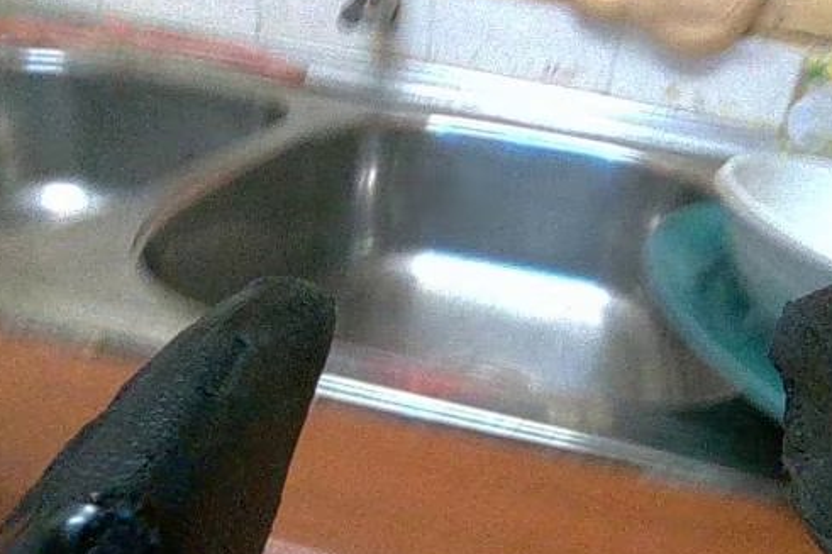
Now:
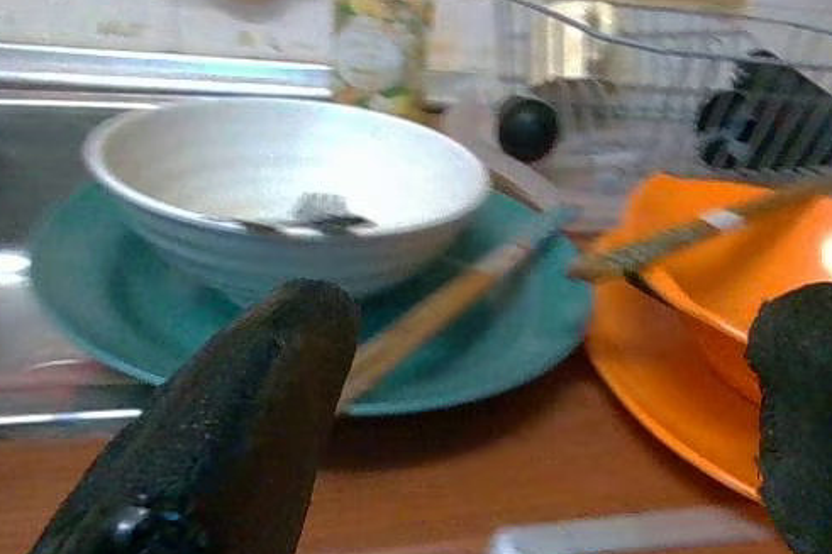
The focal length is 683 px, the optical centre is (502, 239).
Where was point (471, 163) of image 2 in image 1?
out of view
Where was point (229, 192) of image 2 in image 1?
hidden
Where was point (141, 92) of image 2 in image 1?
[574, 131]
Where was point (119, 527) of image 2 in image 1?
on the gripper
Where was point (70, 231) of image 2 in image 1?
[655, 275]
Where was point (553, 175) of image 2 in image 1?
out of view
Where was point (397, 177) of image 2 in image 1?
out of view
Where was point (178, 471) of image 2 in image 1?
on the gripper
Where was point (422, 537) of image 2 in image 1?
out of view
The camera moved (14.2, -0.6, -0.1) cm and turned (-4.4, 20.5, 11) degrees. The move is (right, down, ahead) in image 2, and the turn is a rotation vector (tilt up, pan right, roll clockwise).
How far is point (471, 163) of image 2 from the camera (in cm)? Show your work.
Match in image 1: out of view, so can't triangulate
Depth by eye: about 32.4 cm
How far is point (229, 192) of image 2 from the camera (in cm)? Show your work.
Match in image 1: hidden, so can't triangulate
Depth by eye: about 34.2 cm
